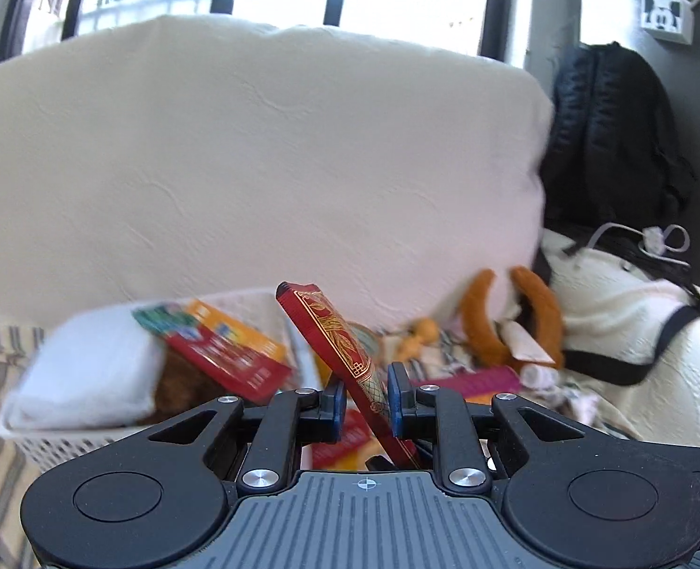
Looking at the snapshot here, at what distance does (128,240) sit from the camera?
1.389 feet

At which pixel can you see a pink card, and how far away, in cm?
(472,379), 43.6 cm

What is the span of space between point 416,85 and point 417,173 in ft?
0.454

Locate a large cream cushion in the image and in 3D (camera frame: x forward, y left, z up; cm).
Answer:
(256,160), at (43.8, 12.6, 16.5)

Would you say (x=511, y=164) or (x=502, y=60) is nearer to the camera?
(x=511, y=164)

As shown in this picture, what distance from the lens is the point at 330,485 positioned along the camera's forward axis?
0.060m

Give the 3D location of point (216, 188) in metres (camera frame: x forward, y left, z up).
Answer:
(0.435, 0.179, 0.128)

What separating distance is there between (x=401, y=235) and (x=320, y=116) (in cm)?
20.7

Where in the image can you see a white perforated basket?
(68, 443)

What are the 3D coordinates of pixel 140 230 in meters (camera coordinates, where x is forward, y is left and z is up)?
(0.424, 0.293, 0.076)

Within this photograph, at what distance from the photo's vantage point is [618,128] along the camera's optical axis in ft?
1.536

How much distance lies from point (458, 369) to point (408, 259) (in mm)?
184

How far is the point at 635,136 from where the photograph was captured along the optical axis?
45.5cm

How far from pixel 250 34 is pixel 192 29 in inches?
3.55

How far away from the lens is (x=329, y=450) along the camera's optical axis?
0.353 m

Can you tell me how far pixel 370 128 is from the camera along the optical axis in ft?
1.506

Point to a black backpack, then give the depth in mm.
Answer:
(614, 137), 474 mm

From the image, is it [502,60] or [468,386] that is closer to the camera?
[468,386]

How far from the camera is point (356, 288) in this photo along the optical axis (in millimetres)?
517

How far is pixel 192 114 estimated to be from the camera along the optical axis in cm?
40.1

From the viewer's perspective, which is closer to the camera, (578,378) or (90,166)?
(90,166)
